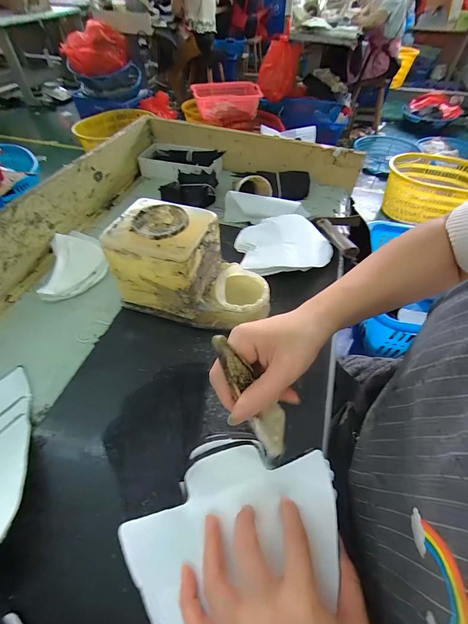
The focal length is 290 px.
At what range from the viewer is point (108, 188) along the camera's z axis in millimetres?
665

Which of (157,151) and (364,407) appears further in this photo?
(157,151)

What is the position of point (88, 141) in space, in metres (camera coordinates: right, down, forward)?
(-1.043, -1.221, 2.088)

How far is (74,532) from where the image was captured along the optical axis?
0.831 ft

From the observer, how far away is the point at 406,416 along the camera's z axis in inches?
8.41

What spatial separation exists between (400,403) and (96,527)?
0.278 m

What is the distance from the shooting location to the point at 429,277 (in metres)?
0.296

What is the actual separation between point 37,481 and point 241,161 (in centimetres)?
76.4

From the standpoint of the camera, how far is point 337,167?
0.698 metres

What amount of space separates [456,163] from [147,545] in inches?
112.33

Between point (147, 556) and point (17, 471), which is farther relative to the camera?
point (17, 471)

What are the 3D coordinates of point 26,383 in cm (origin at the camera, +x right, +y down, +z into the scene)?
(-26.8, 9.2, 37.7)

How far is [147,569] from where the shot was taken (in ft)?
0.734

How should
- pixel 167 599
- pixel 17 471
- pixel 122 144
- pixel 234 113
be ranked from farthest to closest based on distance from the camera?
1. pixel 234 113
2. pixel 122 144
3. pixel 17 471
4. pixel 167 599

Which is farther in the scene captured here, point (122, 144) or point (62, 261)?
point (122, 144)

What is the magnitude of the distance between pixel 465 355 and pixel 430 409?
42 mm

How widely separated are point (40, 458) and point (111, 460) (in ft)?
0.249

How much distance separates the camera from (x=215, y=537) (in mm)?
223

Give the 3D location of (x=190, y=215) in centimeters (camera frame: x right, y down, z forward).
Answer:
(-5.3, -11.9, 35.9)

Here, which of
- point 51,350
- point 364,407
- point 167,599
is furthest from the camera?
point 51,350

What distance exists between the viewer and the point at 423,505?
0.568 feet

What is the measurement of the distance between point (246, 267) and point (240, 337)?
25.7 centimetres

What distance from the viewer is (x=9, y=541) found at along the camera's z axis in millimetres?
242
